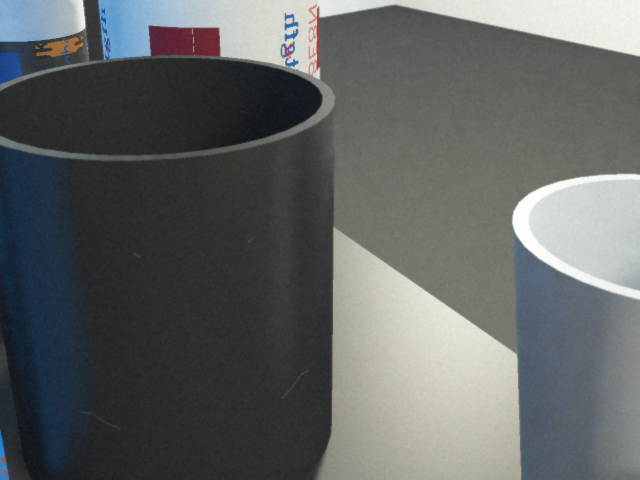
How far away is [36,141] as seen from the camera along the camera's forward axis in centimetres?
24.9

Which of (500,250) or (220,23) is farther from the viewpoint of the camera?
(500,250)

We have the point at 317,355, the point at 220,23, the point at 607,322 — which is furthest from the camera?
the point at 220,23

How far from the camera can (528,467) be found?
206mm

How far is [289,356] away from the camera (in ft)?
0.73

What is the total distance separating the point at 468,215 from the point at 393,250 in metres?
0.24

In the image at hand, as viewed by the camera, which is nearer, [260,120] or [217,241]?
[217,241]

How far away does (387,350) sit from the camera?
0.30 meters

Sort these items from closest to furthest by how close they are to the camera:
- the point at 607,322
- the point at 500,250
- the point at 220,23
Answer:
the point at 607,322, the point at 220,23, the point at 500,250

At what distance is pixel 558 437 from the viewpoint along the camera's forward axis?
19.0 cm

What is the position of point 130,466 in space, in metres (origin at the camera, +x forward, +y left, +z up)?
(0.218, 0.045, -0.054)

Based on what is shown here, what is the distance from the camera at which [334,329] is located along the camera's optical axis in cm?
31.3

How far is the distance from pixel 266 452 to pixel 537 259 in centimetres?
8.9

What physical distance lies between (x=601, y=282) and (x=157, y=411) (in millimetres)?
104

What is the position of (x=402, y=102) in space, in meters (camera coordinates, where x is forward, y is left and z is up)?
(2.673, -0.239, 0.399)

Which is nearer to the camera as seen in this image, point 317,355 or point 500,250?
point 317,355

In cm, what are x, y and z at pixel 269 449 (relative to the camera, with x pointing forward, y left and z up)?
(22.8, 1.3, -5.2)

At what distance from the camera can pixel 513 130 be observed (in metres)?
2.44

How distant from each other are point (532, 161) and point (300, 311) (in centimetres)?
208.3

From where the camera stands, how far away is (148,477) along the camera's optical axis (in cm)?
22.0

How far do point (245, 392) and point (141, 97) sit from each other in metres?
0.10

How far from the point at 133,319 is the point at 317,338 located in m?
0.05

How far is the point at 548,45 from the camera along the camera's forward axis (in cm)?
332.0
